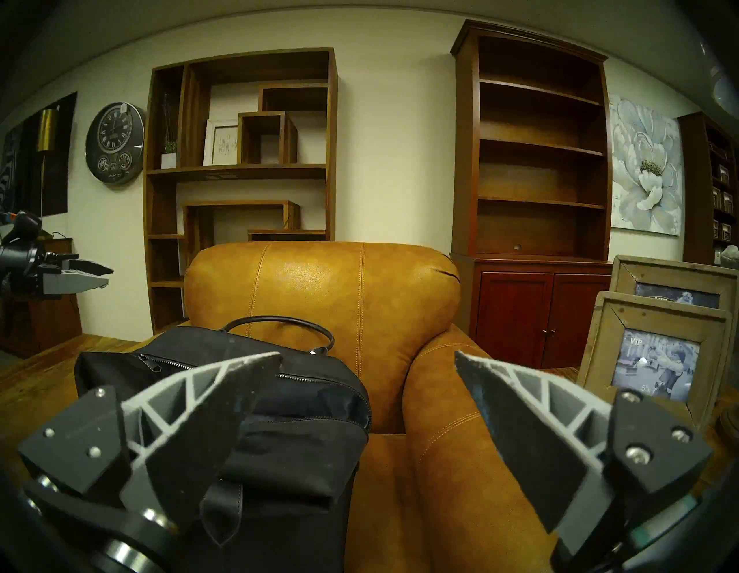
Work out which of the point at 282,25 and the point at 433,429 is closer to the camera.
the point at 433,429

Work out which of the point at 510,439 and the point at 147,64 is closer to the camera.
the point at 510,439

Work out which of the point at 311,479 and the point at 366,206 is closer to the camera.
the point at 311,479

